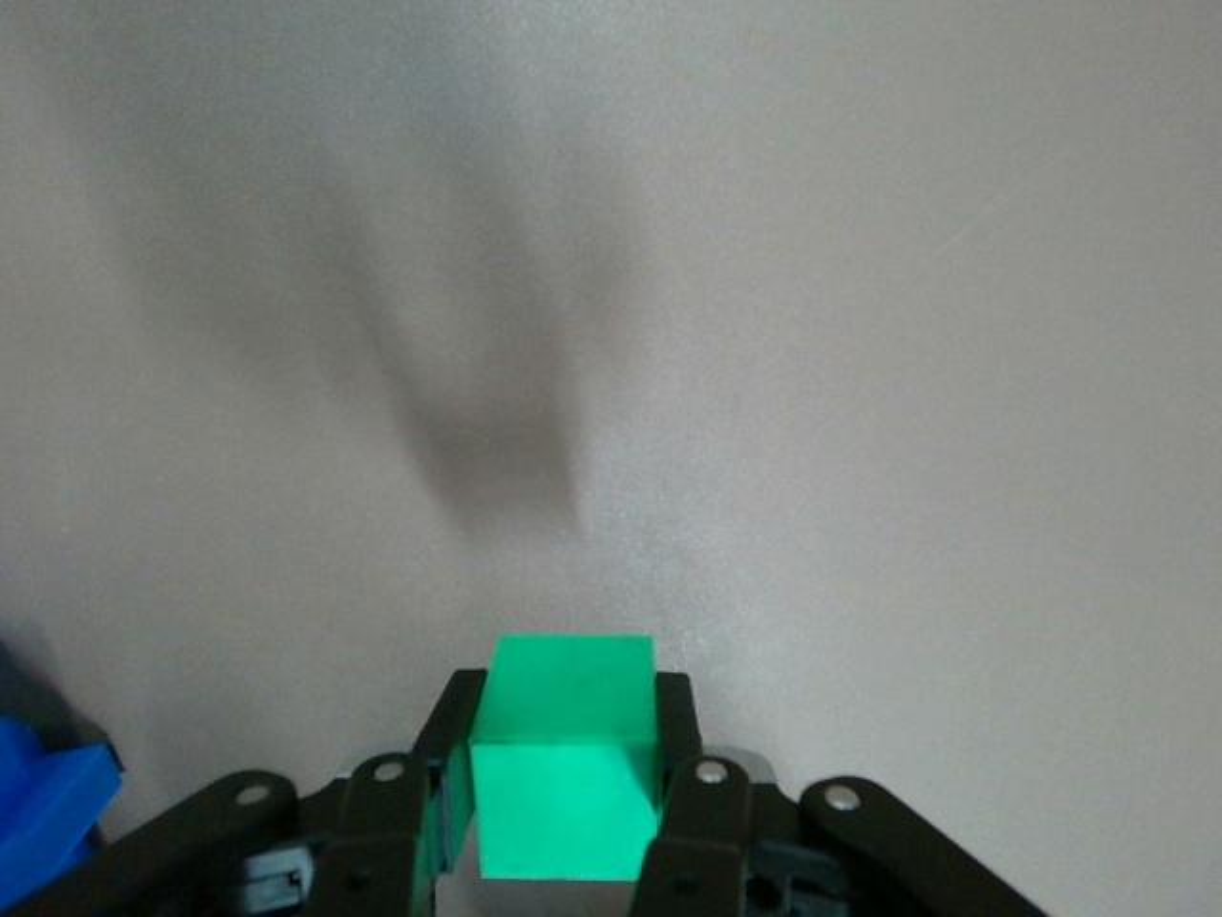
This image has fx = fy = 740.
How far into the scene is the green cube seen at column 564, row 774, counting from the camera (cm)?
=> 12.9
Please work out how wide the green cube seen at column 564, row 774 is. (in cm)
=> 3.2
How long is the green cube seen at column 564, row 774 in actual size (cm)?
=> 4.6
